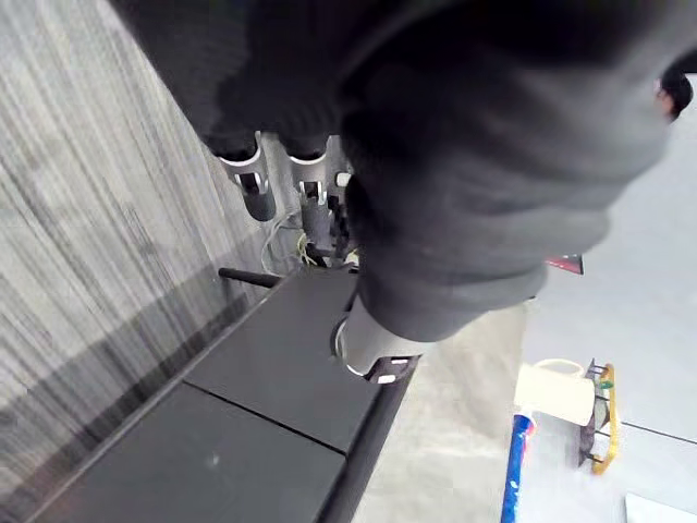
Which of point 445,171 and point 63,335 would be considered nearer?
point 445,171

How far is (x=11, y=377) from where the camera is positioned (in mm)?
529

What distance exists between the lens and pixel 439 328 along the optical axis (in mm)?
75

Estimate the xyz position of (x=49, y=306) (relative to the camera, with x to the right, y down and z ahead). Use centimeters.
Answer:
(-52.9, 5.8, 56.3)

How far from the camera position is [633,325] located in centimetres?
115.6

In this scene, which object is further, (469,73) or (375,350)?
(375,350)

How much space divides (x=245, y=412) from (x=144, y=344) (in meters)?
0.400

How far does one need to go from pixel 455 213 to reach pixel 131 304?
80.7 centimetres

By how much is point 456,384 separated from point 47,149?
0.749 metres

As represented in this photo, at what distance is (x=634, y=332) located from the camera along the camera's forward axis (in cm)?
112.8

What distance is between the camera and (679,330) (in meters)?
1.116

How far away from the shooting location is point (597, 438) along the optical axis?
0.752 m

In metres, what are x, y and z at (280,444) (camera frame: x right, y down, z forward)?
(-0.101, 0.229, 0.439)

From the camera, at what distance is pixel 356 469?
0.398m

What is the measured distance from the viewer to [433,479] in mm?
388

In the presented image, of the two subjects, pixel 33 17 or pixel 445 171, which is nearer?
pixel 445 171

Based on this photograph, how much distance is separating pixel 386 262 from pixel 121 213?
2.466 feet

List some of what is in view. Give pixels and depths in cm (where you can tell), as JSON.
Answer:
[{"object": "tube", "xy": [512, 467]}, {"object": "cup", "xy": [554, 391], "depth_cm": 53.1}]
